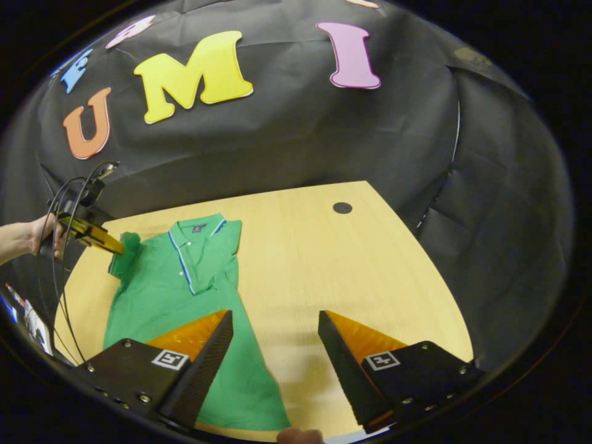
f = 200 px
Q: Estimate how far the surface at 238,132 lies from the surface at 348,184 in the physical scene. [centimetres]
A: approximately 40.4 centimetres
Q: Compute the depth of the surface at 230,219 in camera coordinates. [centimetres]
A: approximately 53.8 centimetres
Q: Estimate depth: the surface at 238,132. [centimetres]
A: approximately 49.7 centimetres
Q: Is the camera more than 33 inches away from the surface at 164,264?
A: no
